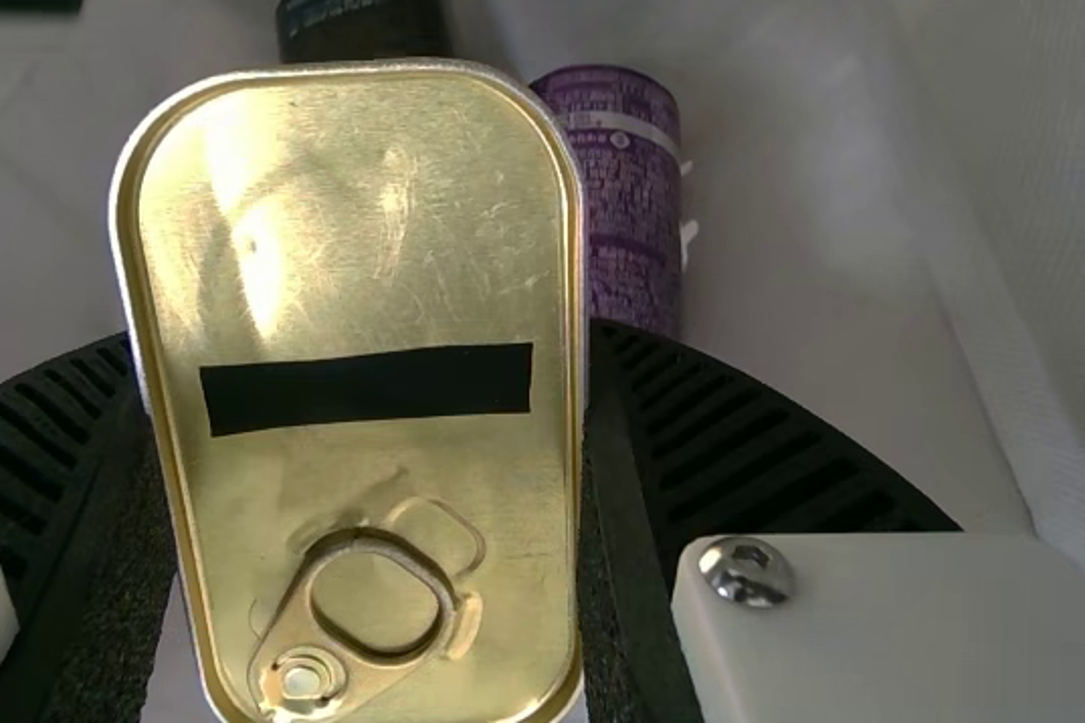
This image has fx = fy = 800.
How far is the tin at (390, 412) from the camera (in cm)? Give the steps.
True span ≈ 5.4 cm
Opposite edges: (155, 428), (584, 399)
Span in the image = √((584 - 155)² + (428 - 399)²) = 430 px
Distance from the camera = focal length · true span / span in the image = 800 · 5.4 / 430 = 10.0 cm
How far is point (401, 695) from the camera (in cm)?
11.0
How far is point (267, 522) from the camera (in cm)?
10.3
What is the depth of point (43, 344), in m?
0.353
